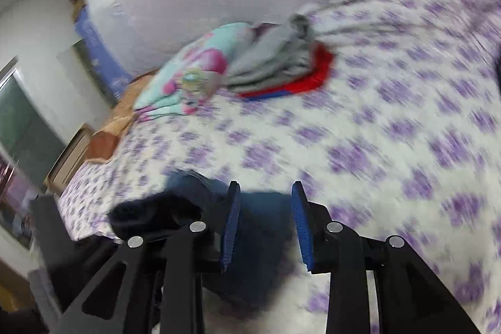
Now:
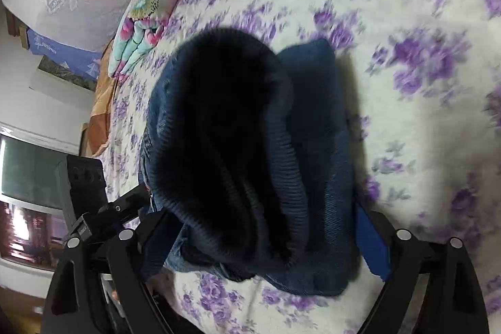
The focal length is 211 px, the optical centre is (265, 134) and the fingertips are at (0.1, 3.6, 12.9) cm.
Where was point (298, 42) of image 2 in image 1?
[284, 189]
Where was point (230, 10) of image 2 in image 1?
[254, 133]
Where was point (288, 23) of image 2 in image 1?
[284, 170]
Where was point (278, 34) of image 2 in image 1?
[276, 174]
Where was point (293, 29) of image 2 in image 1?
[286, 176]
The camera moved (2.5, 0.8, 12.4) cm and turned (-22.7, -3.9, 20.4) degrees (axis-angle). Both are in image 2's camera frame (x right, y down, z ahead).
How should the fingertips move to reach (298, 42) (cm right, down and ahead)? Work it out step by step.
In image 1: (284, 189)
Lens distortion: too large to triangulate
Estimated depth ≈ 13.3 cm
Right of the camera ≈ 2.3 cm
Down from the camera ≈ -6.3 cm
Offset = (right, down, depth) - fingertips = (2.3, -6.3, 13.3) - (0.1, 3.6, 12.9) = (2.2, -9.9, 0.4) cm
Between the fingers? no
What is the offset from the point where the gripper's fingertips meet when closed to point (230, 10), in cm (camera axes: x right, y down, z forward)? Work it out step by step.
In image 1: (254, 133)
Lens distortion: too large to triangulate
Estimated depth ≈ 21.6 cm
Right of the camera ≈ -4.1 cm
Down from the camera ≈ -14.7 cm
Offset = (right, down, depth) - fingertips = (-4.1, -14.7, 21.6) - (0.1, 3.6, 12.9) = (-4.2, -18.3, 8.7) cm
Between the fingers? no
